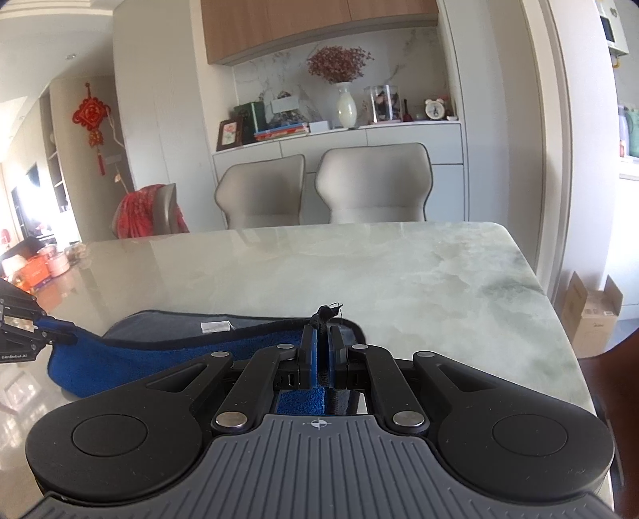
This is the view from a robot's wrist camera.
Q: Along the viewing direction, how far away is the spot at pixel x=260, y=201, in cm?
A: about 124.6 centimetres
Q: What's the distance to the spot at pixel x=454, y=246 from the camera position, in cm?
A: about 45.2 centimetres
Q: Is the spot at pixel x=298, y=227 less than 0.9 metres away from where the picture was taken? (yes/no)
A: yes
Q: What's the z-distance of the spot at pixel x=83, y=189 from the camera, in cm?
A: about 229.0 centimetres
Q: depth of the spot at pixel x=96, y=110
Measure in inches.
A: about 86.6 inches
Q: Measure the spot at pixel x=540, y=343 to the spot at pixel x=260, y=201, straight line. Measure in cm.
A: about 117.7 centimetres
